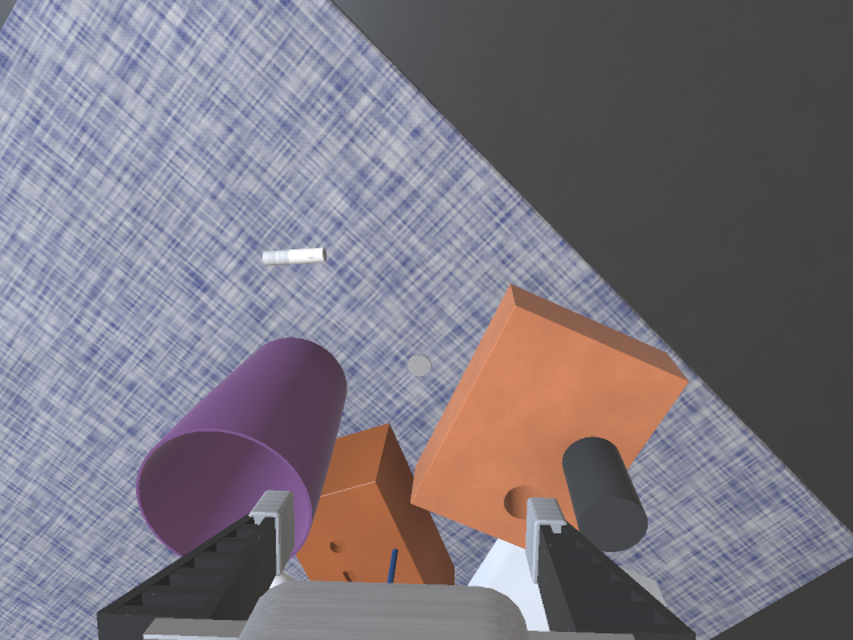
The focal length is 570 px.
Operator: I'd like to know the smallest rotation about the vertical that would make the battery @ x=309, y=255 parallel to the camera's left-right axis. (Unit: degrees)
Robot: Around 5°.
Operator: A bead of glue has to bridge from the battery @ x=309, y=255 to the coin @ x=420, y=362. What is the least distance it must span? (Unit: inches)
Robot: Around 3.8 inches.
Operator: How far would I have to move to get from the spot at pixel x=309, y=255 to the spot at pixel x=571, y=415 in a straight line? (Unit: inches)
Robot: Around 8.4 inches.
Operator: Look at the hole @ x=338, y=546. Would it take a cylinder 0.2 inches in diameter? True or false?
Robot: True.
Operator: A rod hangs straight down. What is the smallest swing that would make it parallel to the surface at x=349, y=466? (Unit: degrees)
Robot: Around 0°.
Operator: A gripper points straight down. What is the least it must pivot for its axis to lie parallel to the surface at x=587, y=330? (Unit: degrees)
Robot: Around 1°.
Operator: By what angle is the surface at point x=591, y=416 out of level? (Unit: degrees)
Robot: Around 0°.
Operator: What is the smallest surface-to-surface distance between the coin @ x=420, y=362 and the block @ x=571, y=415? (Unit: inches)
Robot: Around 1.0 inches.
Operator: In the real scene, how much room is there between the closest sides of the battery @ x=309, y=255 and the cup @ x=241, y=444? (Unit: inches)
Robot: Around 2.3 inches.
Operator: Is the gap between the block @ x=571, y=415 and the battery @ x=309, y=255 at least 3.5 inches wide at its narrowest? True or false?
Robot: True.
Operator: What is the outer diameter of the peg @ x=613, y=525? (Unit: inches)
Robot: Around 1.6 inches.
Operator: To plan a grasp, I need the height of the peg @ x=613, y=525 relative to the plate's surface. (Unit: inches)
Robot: Around 2.6 inches.
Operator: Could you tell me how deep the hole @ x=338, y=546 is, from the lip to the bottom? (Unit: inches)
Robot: Around 0.3 inches.
